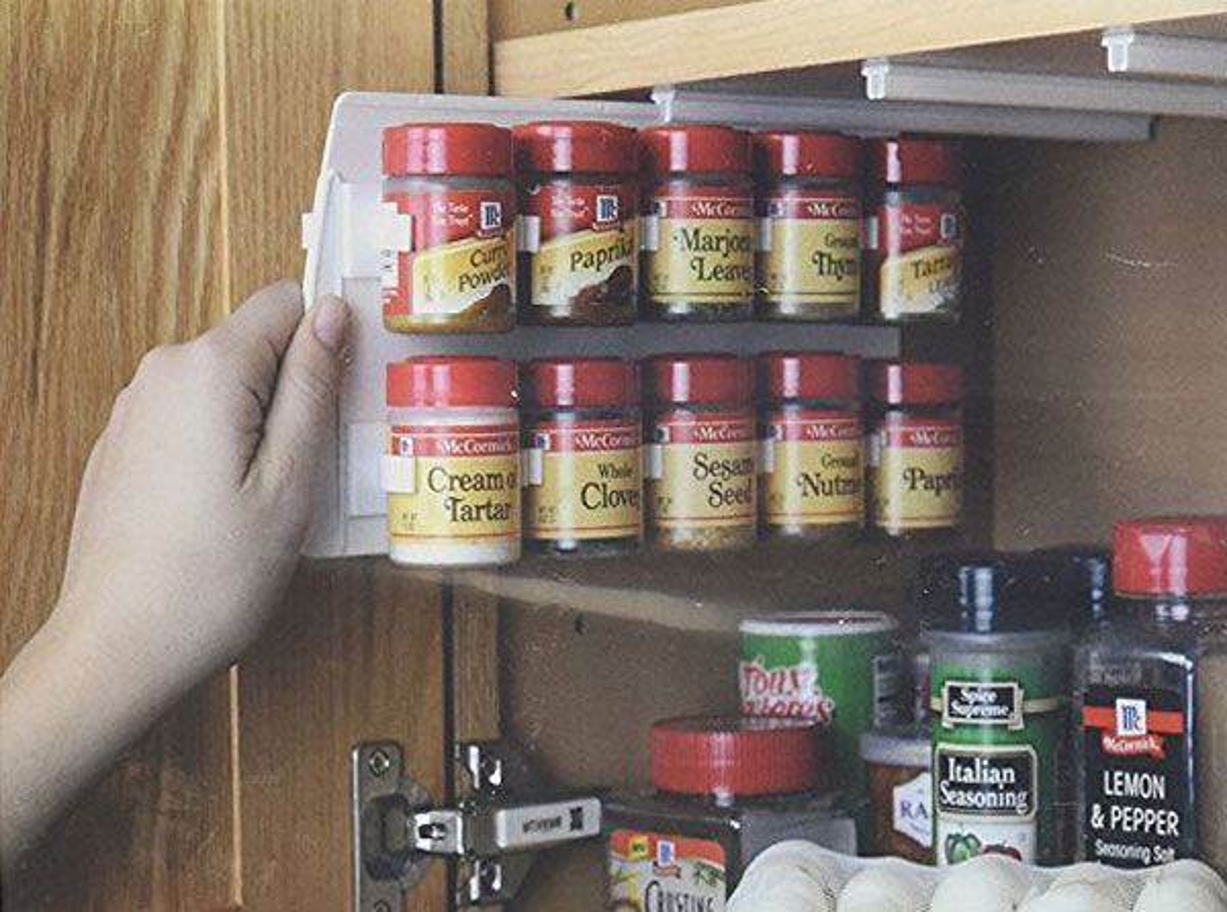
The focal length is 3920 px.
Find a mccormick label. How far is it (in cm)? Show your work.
Location: (1135, 778)
Endpoints: (1129, 688), (1142, 865)
Span in the image = √((1142 - 1129)² + (865 - 688)²) = 177 px
Actual span ≈ 6.4 cm
Depth = focal length · actual span / span in the image = 3920 · 6.4 / 177 = 141.7 cm
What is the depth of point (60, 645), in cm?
137.4
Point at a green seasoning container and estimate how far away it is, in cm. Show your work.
Location: (994, 706)
Endpoints: (990, 555), (998, 853)
Span in the image = √((998 - 990)² + (853 - 555)²) = 298 px
Actual span ≈ 10.9 cm
Depth = focal length · actual span / span in the image = 3920 · 10.9 / 298 = 143.4 cm
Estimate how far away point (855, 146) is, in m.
1.49
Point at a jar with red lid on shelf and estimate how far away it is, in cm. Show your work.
Location: (450, 230)
Endpoints: (448, 123), (452, 332)
Span in the image = √((452 - 448)² + (332 - 123)²) = 209 px
Actual span ≈ 7.5 cm
Depth = focal length · actual span / span in the image = 3920 · 7.5 / 209 = 140.7 cm
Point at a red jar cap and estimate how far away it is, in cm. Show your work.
Location: (735, 755)
Endpoints: (653, 757), (816, 755)
Span in the image = √((816 - 653)² + (757 - 755)²) = 163 px
Actual span ≈ 6.1 cm
Depth = focal length · actual span / span in the image = 3920 · 6.1 / 163 = 146.7 cm
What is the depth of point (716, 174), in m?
1.45
